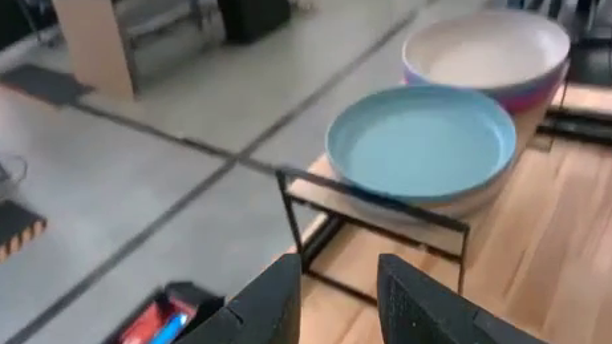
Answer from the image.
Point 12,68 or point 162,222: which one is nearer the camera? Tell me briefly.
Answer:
Looks like point 162,222.
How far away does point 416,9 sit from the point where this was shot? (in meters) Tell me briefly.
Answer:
Maybe 3.93 m.
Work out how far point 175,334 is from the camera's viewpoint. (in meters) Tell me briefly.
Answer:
Estimated at 1.07 m.
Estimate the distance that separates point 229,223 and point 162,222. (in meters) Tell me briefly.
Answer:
About 0.35 m.
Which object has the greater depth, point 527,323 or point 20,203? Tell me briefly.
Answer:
It's point 20,203.
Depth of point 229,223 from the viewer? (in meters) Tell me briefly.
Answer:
Depth: 2.00 m.
